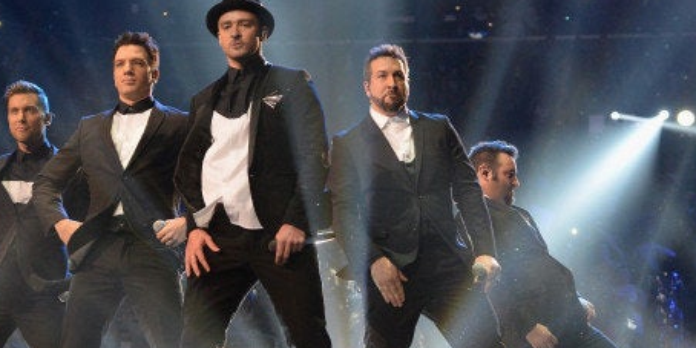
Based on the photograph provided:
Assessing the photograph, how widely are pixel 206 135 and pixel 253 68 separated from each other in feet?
1.10

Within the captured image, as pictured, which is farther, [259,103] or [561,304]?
[561,304]

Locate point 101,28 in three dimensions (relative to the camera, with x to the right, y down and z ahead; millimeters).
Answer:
(-3292, -1948, 12928)

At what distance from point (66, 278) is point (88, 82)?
8.43m

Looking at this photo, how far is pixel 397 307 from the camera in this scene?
409 cm

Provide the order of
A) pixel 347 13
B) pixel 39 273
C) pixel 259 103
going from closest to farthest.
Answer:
pixel 259 103 < pixel 39 273 < pixel 347 13

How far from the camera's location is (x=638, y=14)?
45.9ft

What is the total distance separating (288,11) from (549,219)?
14.9ft

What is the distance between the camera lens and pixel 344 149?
4.25 m

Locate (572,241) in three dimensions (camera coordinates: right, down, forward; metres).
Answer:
(2.83, 0.85, 12.21)

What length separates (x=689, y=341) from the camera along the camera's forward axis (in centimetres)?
927

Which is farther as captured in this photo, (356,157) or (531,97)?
(531,97)

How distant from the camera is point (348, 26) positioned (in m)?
13.5

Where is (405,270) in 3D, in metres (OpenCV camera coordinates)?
(0.25, 0.41, 4.13)

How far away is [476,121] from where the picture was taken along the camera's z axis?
554 inches

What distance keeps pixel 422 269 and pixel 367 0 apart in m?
9.84

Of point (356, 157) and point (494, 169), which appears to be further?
point (494, 169)

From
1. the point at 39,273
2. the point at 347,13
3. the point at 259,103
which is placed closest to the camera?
the point at 259,103

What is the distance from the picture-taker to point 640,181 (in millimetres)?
13937

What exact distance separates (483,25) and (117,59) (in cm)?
1023

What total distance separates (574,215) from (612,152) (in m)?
1.11

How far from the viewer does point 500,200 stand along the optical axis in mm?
5228

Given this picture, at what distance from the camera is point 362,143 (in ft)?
13.9
